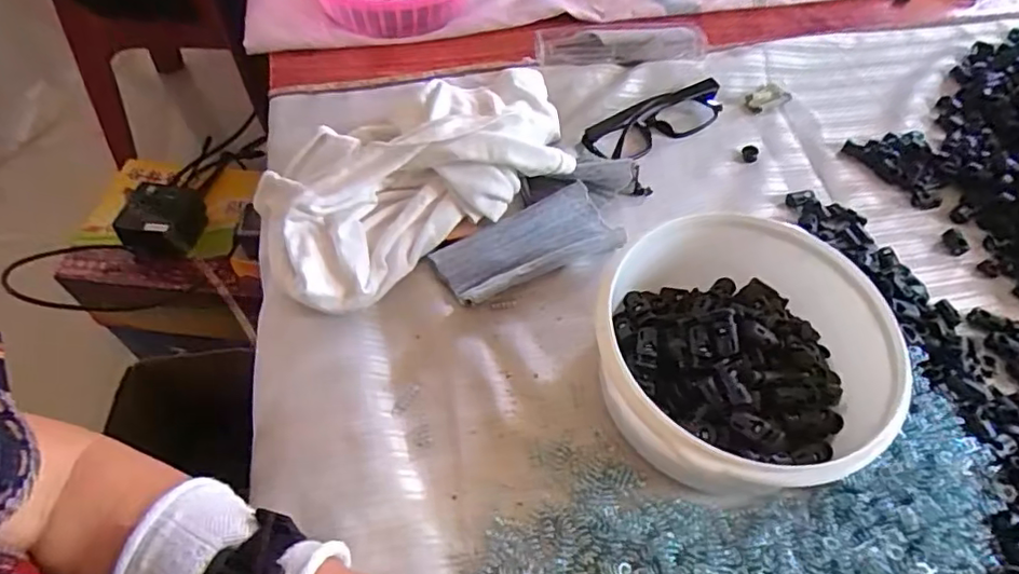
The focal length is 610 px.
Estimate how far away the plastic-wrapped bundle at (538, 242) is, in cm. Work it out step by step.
Edge pixels: (446, 286), (599, 210)
True size ≈ 12.2 cm
Size in the image = √((599 - 446)² + (286 - 210)²) = 171 px
Depth = focal length · true size / size in the image = 610 · 12.2 / 171 = 43.5 cm
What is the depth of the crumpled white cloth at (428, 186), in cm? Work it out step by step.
Edge pixels: (262, 273), (545, 82)
True size ≈ 24.9 cm
Size in the image = √((545 - 262)² + (273 - 82)²) = 341 px
Depth = focal length · true size / size in the image = 610 · 24.9 / 341 = 44.5 cm
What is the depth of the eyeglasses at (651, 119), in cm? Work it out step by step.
Edge pixels: (582, 145), (719, 85)
True size ≈ 12.5 cm
Size in the image = √((719 - 582)² + (145 - 85)²) = 150 px
Depth = focal length · true size / size in the image = 610 · 12.5 / 150 = 50.8 cm
